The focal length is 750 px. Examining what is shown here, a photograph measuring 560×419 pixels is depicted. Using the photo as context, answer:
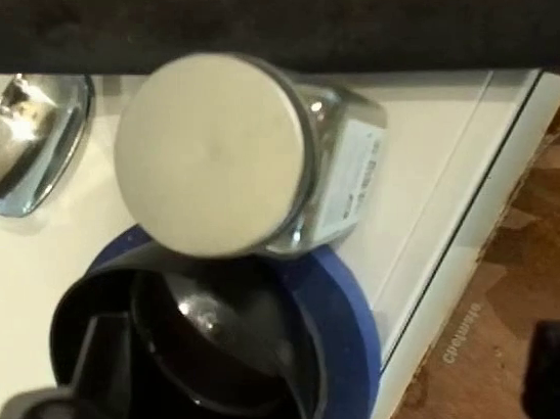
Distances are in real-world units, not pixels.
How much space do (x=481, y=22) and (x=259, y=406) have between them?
13.0cm

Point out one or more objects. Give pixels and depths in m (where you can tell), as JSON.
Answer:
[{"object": "black pot", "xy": [229, 323]}, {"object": "jar", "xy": [213, 157], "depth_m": 0.153}]

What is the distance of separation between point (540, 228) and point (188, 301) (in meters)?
0.267

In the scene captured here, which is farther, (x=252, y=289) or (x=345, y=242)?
(x=345, y=242)

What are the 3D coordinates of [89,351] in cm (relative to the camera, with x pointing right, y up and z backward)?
(-3.5, -2.6, -13.4)

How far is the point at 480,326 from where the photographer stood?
1.455 ft

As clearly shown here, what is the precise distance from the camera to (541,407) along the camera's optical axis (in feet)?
0.521

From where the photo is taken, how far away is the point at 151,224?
15.7 cm

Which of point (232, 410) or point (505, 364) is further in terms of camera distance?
point (505, 364)

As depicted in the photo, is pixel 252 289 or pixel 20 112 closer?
pixel 252 289

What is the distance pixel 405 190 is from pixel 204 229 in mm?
109

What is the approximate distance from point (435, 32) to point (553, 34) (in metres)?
0.031

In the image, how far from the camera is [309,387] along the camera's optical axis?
21.9 centimetres

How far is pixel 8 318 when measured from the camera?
0.293 meters

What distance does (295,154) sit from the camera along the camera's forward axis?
0.150 m

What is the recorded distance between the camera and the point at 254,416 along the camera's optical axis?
0.235 meters

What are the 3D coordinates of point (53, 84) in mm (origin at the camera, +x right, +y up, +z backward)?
(-83, 46, -270)

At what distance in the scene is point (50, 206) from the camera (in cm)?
28.4
